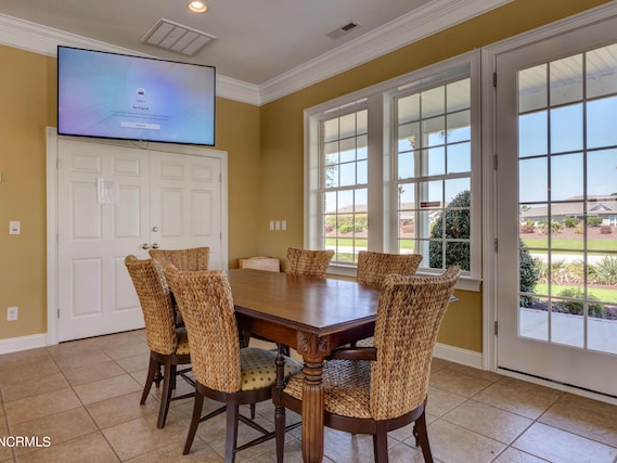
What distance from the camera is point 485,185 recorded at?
9.91 feet

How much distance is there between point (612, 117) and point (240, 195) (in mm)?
3817

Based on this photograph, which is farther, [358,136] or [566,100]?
[358,136]

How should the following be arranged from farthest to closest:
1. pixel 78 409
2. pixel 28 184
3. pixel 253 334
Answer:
pixel 28 184
pixel 78 409
pixel 253 334

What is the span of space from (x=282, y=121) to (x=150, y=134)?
1731 mm

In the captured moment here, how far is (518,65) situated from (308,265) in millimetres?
2134

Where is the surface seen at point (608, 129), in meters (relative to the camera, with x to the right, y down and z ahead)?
(1.89, -0.64, 2.49)

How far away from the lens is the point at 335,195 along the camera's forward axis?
4382mm

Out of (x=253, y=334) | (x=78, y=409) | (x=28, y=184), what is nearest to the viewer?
(x=253, y=334)

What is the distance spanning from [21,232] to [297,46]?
3196mm

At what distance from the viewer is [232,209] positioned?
4.99 meters

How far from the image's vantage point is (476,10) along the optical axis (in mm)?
3038

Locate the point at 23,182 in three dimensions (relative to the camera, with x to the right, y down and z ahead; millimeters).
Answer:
(-2629, -450, 3523)

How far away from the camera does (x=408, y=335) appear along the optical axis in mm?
1445

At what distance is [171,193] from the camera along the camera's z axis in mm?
4448

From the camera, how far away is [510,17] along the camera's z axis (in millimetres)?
2886

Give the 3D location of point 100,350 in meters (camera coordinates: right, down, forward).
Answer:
(-1.91, 1.09, 3.51)

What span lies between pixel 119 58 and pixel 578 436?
437 cm

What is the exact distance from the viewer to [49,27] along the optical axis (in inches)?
140

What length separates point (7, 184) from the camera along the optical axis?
3.44 m

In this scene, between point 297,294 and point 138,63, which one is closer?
point 297,294

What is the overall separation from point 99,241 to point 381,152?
2.99 m
